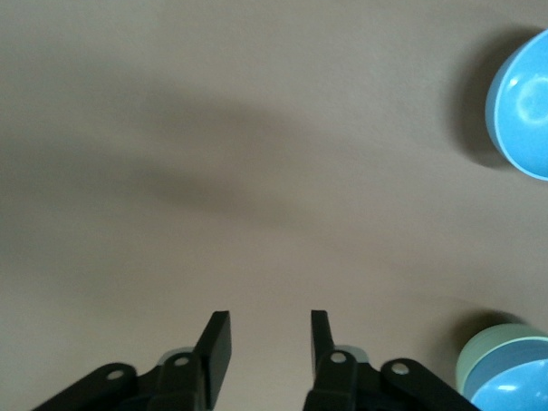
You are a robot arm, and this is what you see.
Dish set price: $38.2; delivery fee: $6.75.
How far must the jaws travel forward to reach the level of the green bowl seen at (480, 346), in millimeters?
212 mm
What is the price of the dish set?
$38.2
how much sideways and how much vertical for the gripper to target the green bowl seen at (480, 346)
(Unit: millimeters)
right 218 mm / down 122 mm
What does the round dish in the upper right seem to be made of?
It looks like smooth, shiny plastic, though it could be another glossy material.
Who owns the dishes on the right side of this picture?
I can't tell who owns them from the photo.
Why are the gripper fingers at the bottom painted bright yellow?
They aren't yellow; the gripper fingers are black.
